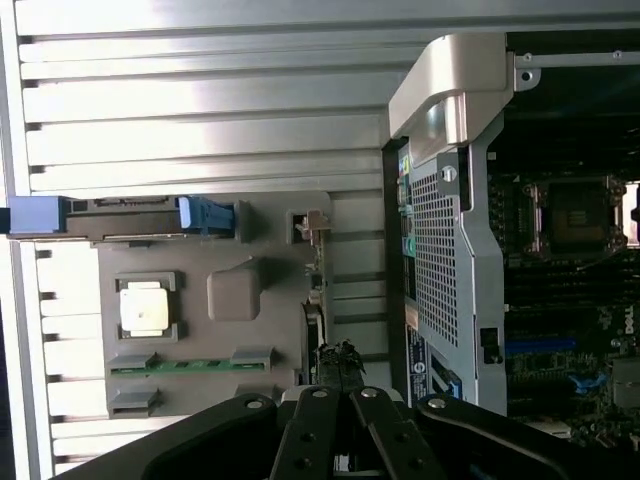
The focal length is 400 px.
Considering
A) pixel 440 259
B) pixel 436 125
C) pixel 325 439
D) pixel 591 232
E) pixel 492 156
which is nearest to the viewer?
pixel 325 439

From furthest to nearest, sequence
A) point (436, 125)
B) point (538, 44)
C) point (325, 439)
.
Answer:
point (436, 125) > point (538, 44) > point (325, 439)

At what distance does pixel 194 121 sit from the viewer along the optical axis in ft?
1.207

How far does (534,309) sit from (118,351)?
386mm

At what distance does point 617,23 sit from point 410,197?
0.900 feet

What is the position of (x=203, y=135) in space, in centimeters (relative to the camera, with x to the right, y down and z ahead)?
(-10.8, -10.2, 36.8)

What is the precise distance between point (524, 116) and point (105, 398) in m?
0.472

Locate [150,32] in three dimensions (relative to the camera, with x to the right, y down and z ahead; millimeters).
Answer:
(-157, -198, 364)

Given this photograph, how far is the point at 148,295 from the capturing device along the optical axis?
13.80 inches

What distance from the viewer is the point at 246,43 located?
1.198 feet

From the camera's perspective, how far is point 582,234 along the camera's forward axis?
36.2 centimetres

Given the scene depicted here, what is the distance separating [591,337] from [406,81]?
0.299 metres

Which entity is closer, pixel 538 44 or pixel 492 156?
pixel 538 44

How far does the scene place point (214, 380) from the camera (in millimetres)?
371

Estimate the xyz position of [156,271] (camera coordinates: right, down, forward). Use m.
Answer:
(-0.150, 0.025, 0.363)

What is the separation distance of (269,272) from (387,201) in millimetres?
127

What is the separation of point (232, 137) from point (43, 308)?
0.242m

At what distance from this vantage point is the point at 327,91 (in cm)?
36.9

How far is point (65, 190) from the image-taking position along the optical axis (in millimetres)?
368

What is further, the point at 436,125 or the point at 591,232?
the point at 591,232

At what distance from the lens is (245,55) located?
36.6cm

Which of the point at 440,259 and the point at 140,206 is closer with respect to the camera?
the point at 140,206

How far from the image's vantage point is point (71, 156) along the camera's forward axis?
1.204 feet
